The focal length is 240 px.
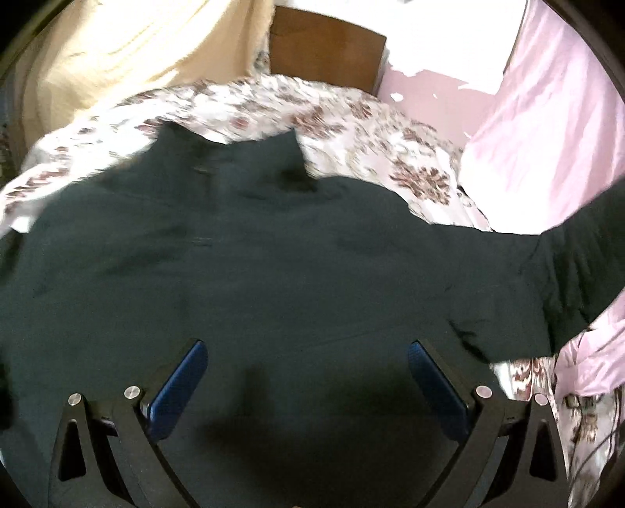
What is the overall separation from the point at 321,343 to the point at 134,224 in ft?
0.656

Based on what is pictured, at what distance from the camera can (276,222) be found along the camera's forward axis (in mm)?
235

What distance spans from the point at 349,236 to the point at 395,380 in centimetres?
14.7

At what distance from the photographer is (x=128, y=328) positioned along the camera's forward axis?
0.449ft

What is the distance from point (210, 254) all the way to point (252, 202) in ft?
0.258

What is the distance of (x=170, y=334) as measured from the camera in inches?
5.85

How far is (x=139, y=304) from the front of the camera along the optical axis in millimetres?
151

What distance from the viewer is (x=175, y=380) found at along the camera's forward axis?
0.250 feet

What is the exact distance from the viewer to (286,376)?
152mm

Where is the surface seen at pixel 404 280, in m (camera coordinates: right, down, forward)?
(0.093, 0.008, 0.221)

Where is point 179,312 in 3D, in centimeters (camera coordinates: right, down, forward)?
(-9.7, 2.9, 16.1)

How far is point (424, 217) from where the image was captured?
37.5 centimetres

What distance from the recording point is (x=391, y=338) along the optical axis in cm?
18.5

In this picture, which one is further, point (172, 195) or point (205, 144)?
point (205, 144)

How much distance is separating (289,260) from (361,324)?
82 mm

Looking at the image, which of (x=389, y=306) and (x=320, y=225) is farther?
(x=320, y=225)

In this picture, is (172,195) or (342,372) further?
(172,195)

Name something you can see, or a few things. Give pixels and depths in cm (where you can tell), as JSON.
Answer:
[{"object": "large dark green jacket", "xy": [274, 274], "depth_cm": 19.9}, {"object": "wooden headboard", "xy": [328, 51]}, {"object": "floral bedspread", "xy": [352, 129], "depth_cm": 56.2}]
